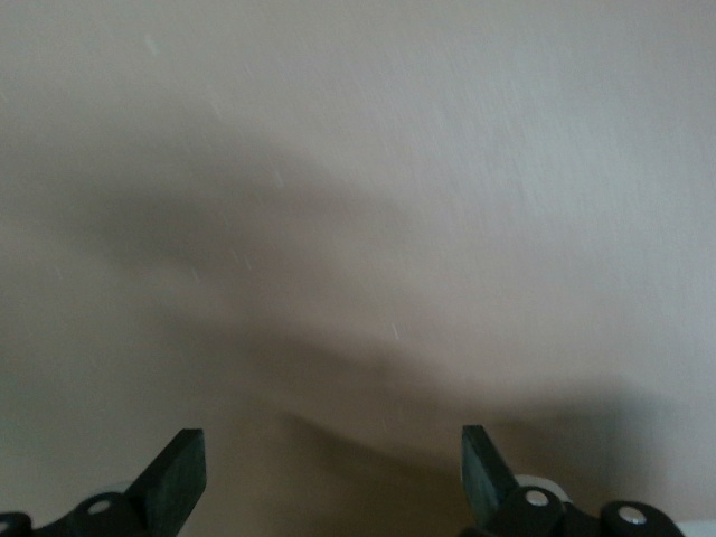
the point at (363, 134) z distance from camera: 16 centimetres
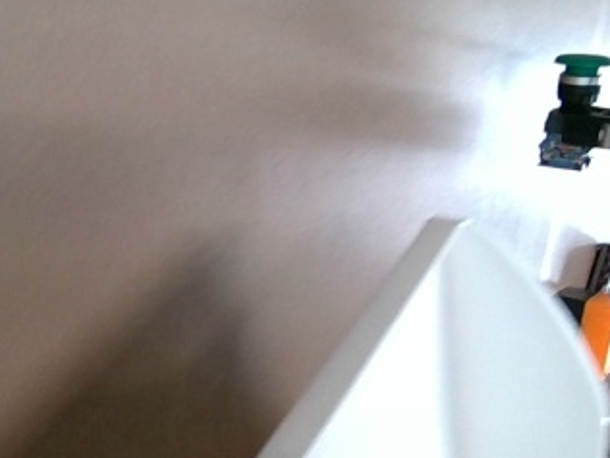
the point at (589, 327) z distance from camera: 81 centimetres
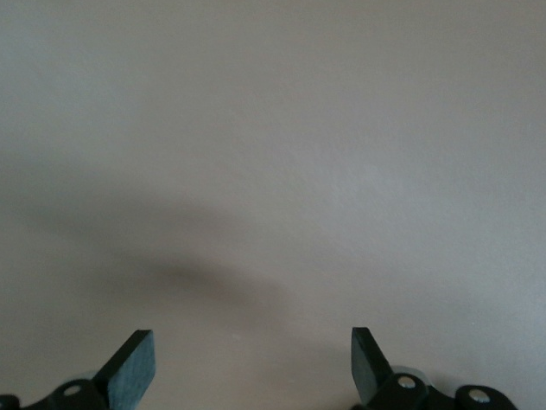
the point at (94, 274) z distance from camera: 27 centimetres
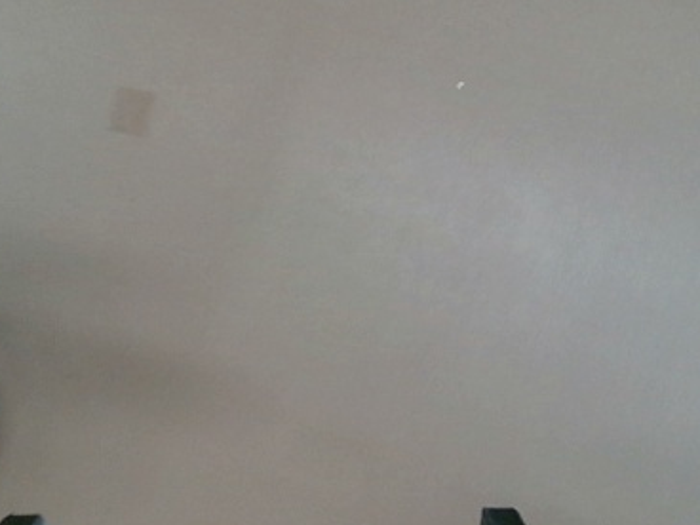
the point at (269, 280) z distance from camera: 48 centimetres
